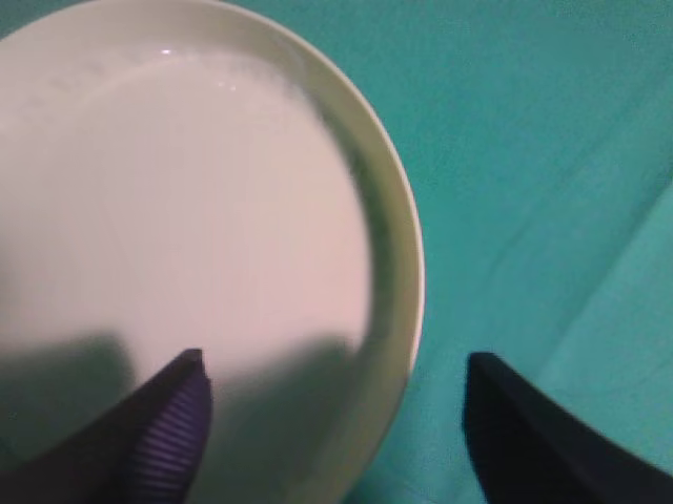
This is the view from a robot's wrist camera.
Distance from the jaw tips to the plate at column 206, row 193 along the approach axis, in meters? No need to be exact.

Close to 0.07m.

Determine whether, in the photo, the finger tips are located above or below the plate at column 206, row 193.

The finger tips appear below the plate at column 206, row 193 in the photo.

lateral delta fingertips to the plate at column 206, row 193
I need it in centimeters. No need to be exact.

Close to 4cm left.

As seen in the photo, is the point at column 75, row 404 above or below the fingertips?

The point at column 75, row 404 appears below the fingertips in the photo.

